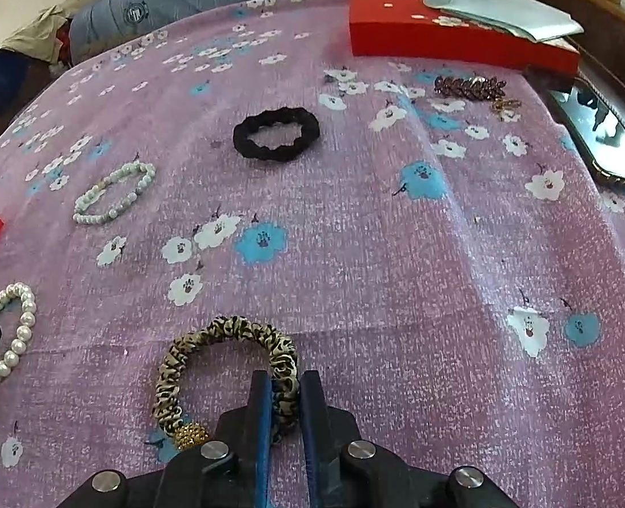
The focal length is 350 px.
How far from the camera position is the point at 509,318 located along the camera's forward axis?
12.2cm

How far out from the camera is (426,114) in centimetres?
21.9

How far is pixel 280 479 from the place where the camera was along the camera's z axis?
0.340 feet

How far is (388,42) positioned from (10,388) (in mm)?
389

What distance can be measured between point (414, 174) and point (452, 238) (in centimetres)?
4.5

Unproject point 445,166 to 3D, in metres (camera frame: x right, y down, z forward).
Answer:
(0.075, -0.050, 0.185)

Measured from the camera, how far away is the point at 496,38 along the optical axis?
0.803 feet

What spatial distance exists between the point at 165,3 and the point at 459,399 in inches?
71.11

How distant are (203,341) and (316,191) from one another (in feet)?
0.314

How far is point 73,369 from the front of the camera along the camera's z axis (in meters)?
0.137

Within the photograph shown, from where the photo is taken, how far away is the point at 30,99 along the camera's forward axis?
4.246ft

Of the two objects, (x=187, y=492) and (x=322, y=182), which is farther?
(x=322, y=182)

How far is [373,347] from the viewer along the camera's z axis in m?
0.129

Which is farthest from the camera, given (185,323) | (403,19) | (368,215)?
(403,19)

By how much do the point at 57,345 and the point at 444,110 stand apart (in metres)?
0.283

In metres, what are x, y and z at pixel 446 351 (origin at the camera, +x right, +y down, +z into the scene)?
(0.051, 0.035, 0.121)

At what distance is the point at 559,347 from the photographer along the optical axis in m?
0.117

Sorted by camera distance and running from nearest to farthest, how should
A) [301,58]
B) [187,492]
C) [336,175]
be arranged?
[187,492], [336,175], [301,58]

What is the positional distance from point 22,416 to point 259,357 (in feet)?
0.454

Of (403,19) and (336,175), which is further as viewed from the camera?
(403,19)

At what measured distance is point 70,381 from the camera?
134 millimetres

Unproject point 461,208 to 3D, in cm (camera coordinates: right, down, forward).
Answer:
(7.5, -2.4, 16.5)

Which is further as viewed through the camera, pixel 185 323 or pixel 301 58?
pixel 301 58
